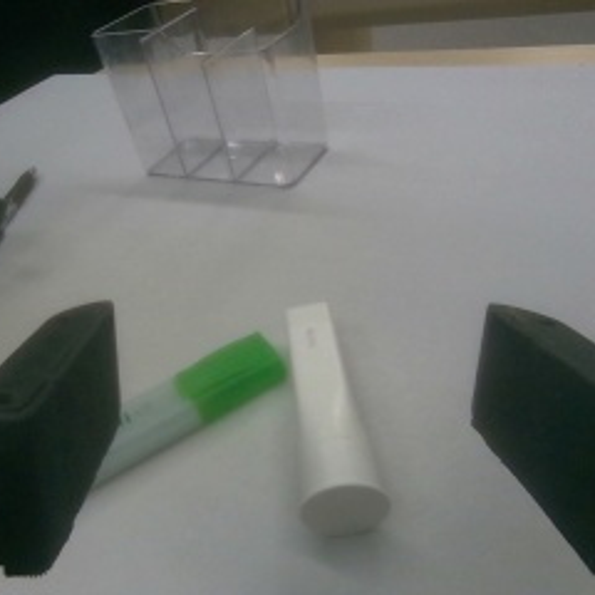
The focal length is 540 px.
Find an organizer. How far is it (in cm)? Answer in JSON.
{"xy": [216, 85], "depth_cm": 31.5}
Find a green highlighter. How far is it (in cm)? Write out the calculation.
Position in the image: (239, 370)
Edges: (165, 382), (192, 429)
Apparent span = sqrt((192 - 165)^2 + (429 - 382)^2) = 54 px
Real span ≈ 2.2 cm
Depth = focal length * real span / apparent span = 540 * 2.2 / 54 = 22.0 cm
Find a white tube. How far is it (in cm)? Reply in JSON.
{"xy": [345, 506], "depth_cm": 15.7}
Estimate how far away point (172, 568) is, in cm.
17.2
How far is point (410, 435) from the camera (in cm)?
18.9
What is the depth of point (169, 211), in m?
0.353
